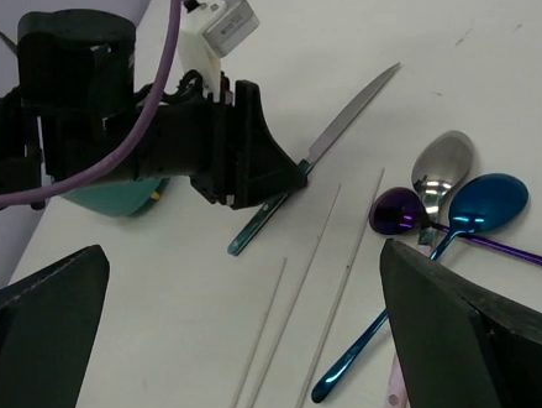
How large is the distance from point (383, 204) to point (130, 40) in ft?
0.70

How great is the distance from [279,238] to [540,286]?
0.21m

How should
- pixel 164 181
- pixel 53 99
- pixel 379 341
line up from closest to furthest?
pixel 53 99, pixel 379 341, pixel 164 181

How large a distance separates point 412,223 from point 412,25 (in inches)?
8.12

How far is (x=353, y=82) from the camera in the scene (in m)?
0.47

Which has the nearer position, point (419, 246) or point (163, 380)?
point (419, 246)

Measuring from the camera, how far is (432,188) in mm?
351

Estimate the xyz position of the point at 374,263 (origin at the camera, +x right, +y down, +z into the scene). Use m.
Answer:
(0.078, 0.045, 0.370)

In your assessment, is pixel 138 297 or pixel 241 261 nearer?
pixel 241 261

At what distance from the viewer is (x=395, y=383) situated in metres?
0.32

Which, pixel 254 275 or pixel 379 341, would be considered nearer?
pixel 379 341

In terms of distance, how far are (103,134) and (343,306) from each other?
21.3cm

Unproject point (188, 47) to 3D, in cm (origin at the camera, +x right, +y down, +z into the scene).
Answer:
(-5.8, -10.9, 33.7)

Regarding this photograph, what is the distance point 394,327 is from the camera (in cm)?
13.8

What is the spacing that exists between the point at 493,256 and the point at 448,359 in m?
0.24

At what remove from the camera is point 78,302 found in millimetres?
124

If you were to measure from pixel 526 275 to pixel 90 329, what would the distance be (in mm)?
264

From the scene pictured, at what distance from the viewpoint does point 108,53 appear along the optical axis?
0.28 m

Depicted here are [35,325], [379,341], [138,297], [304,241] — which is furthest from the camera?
[138,297]

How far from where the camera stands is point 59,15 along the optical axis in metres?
0.28

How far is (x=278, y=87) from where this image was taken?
539 mm

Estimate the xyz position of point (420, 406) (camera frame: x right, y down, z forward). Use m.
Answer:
(0.035, 0.048, 0.117)

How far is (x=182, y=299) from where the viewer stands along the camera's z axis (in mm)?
493
